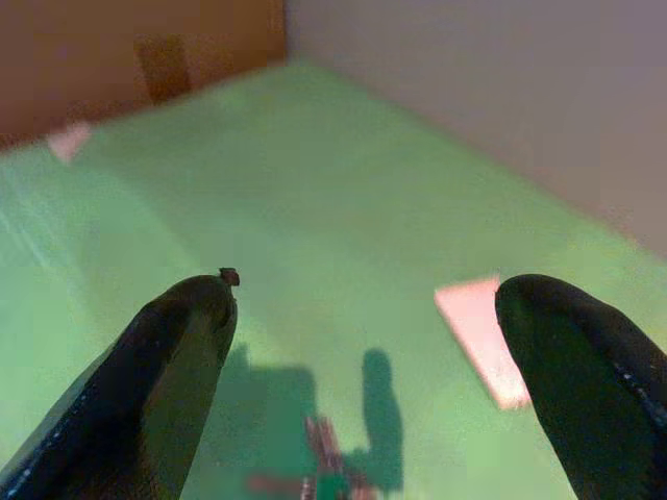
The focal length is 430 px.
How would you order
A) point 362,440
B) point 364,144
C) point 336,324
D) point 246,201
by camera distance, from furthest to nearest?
1. point 364,144
2. point 246,201
3. point 336,324
4. point 362,440

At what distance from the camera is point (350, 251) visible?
320 millimetres

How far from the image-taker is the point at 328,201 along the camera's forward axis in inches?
14.08

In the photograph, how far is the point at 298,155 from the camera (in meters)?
0.400

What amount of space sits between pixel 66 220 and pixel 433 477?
31.1 centimetres

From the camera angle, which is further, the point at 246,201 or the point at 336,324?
the point at 246,201

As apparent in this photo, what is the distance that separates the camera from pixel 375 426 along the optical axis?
23.2 centimetres

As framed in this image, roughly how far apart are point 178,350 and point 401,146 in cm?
38.6

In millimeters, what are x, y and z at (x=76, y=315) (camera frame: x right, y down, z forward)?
(-165, 40, 267)

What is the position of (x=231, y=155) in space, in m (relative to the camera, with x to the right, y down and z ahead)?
(-0.098, -0.090, 0.393)

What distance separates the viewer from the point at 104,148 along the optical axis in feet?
1.272

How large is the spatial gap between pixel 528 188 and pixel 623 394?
35.4cm

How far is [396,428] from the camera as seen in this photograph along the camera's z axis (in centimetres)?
23.2

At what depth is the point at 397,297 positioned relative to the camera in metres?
0.294

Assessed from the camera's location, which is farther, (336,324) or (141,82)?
(141,82)

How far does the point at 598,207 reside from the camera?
344 mm

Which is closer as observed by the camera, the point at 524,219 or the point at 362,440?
the point at 362,440

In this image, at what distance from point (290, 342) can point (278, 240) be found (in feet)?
0.294

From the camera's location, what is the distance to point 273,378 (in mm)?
246

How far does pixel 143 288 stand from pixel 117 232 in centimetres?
6.1

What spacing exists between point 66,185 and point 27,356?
0.161 m

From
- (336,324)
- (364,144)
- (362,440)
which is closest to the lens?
(362,440)

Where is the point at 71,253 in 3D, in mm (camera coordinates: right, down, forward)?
(-190, 1, 300)
